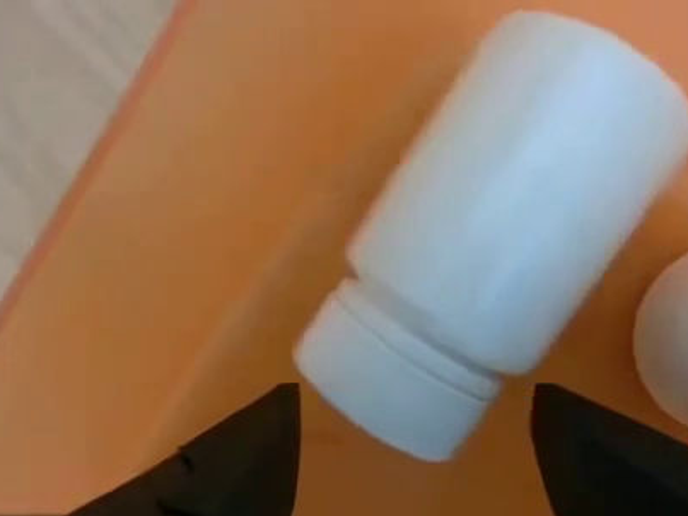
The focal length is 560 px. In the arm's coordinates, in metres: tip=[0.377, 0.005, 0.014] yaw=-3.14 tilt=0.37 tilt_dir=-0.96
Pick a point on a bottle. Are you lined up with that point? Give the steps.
Bottle: at (553, 144)
Spot straight below the gripper: (414, 404)
Error right in the picture: about 0.024 m
Error up in the picture: about 0.046 m
Picture right, in the arm's axes = (cos(yaw), sin(yaw)) = (cos(-3.14), sin(-3.14)) = (-1.000, -0.002)
Picture up, in the arm's axes = (-sin(yaw), cos(yaw)) = (0.002, -1.000)
Move = error right * picture right + error up * picture up = 0.024 * (-1.000, -0.002) + 0.046 * (0.002, -1.000) = (-0.024, -0.046) m
Goal = tip + move = (0.377, 0.005) + (-0.024, -0.046) = (0.353, -0.041) m
Length of the move = sqrt((-0.024)^2 + (-0.046)^2) = 0.052 m
Lined up (within 0.02 m)? 0.052 >= 0.02, so no
